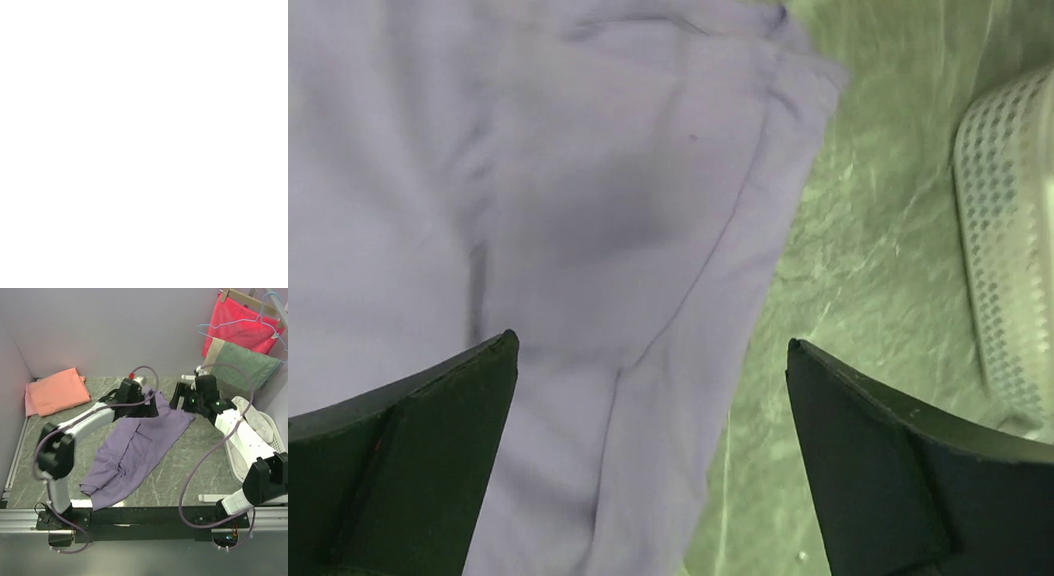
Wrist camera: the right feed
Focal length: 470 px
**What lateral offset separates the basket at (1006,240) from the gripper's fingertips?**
right by 28.0 centimeters

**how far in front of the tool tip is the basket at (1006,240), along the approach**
~19.6 centimeters

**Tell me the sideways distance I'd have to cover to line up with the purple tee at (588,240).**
left by 4.2 centimeters

